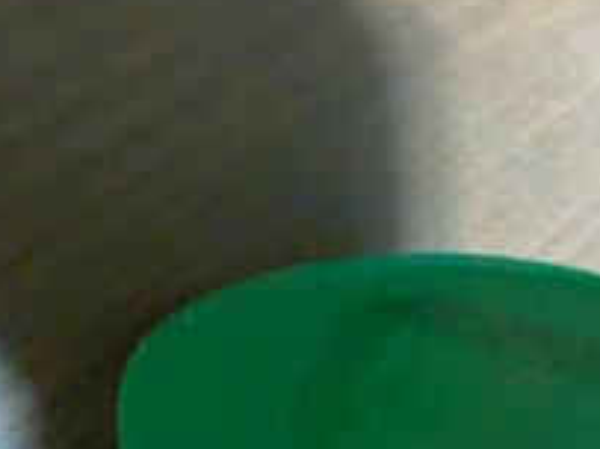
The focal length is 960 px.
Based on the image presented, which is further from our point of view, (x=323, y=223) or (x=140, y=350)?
(x=323, y=223)

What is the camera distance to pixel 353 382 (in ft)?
0.328

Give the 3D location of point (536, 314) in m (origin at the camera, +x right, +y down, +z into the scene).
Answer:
(0.028, 0.010, 0.111)

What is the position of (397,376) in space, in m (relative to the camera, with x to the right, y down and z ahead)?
(0.010, 0.016, 0.101)

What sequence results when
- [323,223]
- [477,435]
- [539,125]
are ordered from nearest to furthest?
[477,435] → [323,223] → [539,125]

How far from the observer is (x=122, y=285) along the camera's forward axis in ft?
0.382

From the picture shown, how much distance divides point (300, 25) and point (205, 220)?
2.8cm

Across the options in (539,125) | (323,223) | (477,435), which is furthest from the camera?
(539,125)

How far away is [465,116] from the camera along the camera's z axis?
0.469ft

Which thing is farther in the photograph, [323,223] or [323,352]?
[323,223]

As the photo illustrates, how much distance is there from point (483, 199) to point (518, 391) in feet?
0.187

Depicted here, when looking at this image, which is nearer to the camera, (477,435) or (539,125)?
(477,435)

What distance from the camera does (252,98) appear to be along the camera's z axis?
121mm

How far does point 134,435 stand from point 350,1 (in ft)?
0.208

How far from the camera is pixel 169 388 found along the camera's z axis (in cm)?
10.0

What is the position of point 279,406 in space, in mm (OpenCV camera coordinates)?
(-2, 18, 97)

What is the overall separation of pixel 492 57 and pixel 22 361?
3.15 inches

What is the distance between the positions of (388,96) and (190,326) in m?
0.044

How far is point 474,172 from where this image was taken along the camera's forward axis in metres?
0.146

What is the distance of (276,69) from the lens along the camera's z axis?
0.122m

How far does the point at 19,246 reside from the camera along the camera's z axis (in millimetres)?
108

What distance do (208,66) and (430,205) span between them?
4.4 cm

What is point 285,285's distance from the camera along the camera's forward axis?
12.2 centimetres
